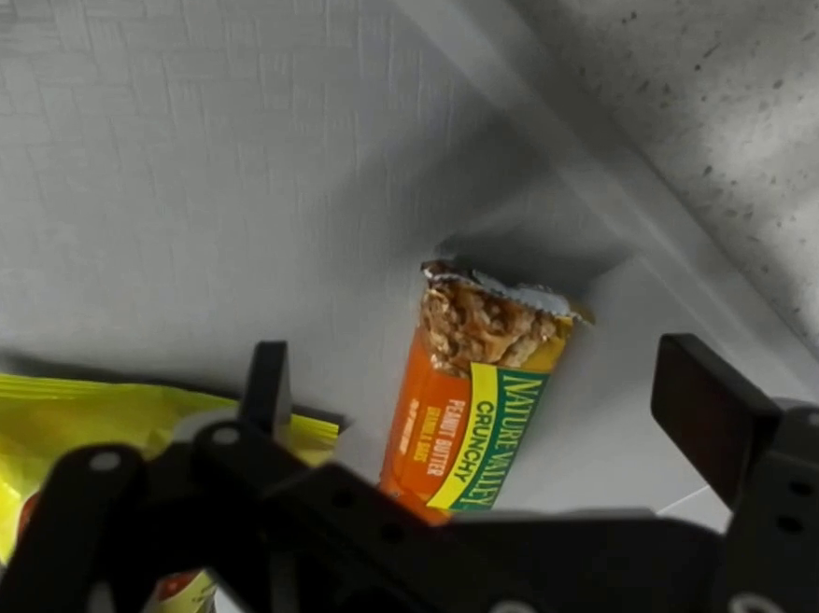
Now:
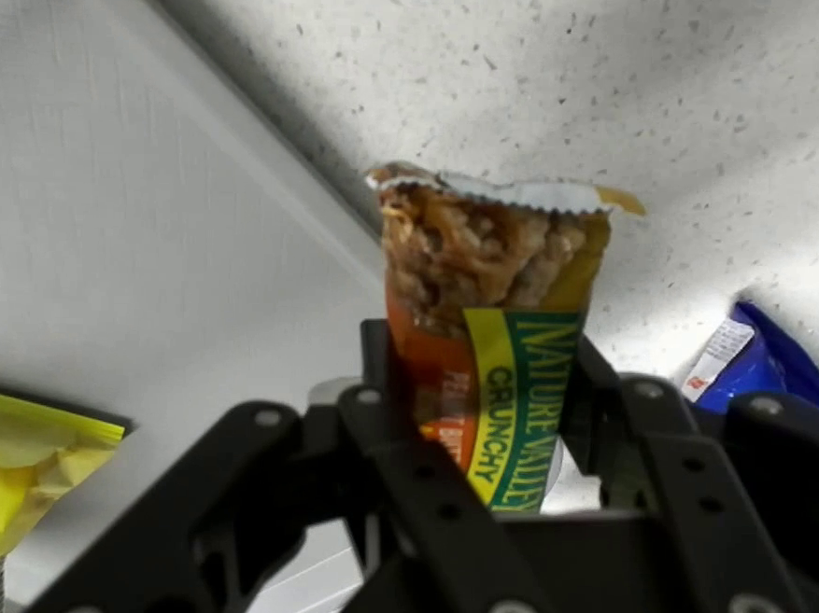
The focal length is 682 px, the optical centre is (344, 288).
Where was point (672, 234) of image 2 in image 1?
out of view
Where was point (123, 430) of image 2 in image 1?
[338, 428]
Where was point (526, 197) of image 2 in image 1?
moved
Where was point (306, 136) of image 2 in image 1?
[563, 61]
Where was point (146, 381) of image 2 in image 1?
[360, 371]
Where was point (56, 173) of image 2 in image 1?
[280, 133]
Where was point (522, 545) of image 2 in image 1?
on the gripper
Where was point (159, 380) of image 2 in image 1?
[375, 369]
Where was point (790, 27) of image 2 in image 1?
out of view
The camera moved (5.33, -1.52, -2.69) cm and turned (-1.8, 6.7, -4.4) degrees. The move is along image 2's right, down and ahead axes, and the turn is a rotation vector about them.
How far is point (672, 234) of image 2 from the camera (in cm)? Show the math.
Same point in image 1: out of view, so can't triangulate
Depth ~ 24.4 cm
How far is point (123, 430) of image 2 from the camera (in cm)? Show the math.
Same point in image 1: (338, 428)
Lens distortion: small
Corrected for the turn = (338, 428) rotated by (1.8, -6.7, 4.4) degrees = (248, 403)
Disparity in x = 248 - 123 = 125 px
Pixels from centre = 248 - 344 = -96 px
Depth = (focal length * move right - pixels from centre * move ahead) / disparity = (682 * 5.33 - (-96) * (-2.69)) / 125 = (3635.06 - 258.24) / 125 = 3376.82 / 125 = 27.0 cm
